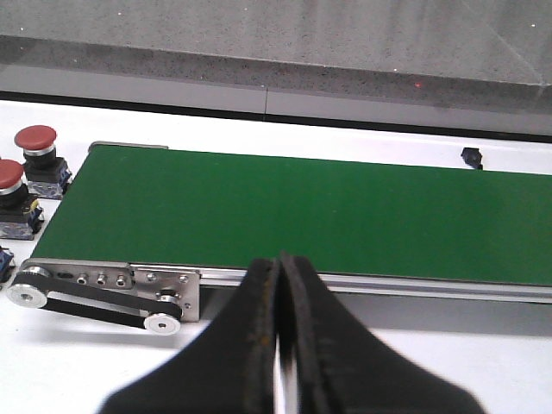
straight-line distance the surface at <375, 120> to the surface at <316, 65> ... 0.130 m
est. distance the surface at <291, 268> to the surface at <337, 383> ... 0.049 m
estimated depth of the surface at <291, 268> ... 0.110 m
depth of the surface at <337, 383> ... 0.062 m
camera range to the surface at <349, 188> ... 0.413 m
depth of the surface at <375, 120> ... 0.627 m
the surface at <316, 65> depth (from camera) ... 0.561 m
